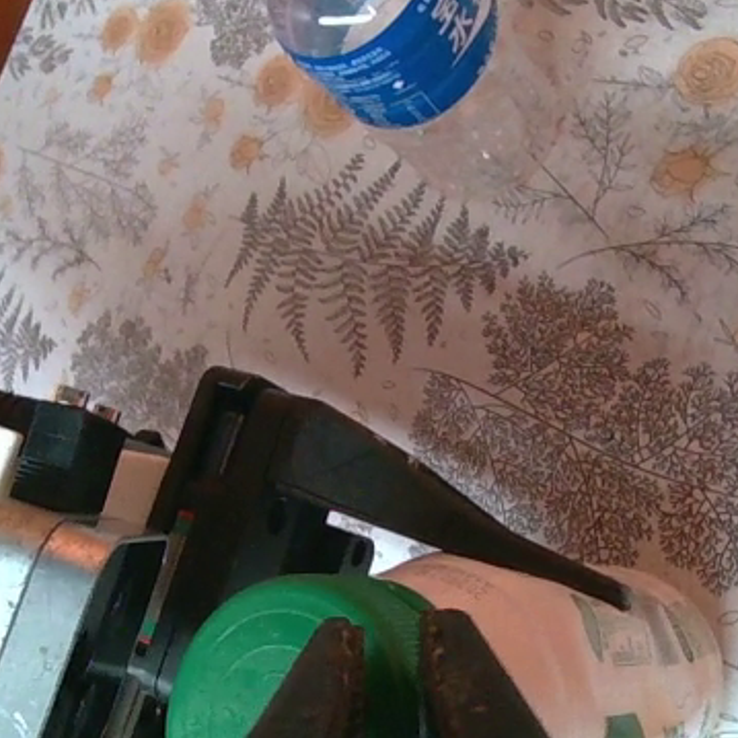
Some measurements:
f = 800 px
- Distance between end-effector fingertips and the white bottle at 621,658 (m)? Return JSON.
- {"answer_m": 0.084}
